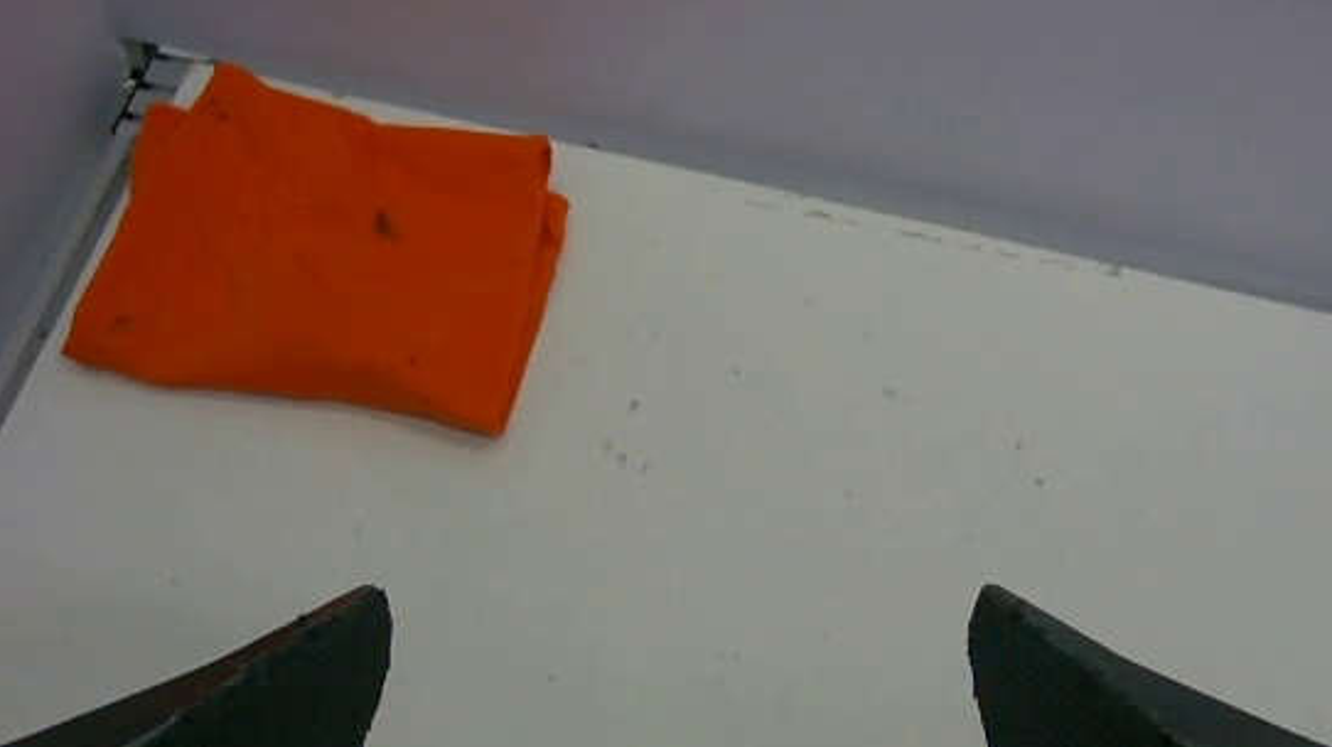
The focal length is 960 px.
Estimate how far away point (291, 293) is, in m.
0.508
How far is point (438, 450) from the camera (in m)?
0.515
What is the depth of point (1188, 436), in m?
0.648
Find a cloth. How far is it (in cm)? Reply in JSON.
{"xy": [308, 249], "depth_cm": 52.8}
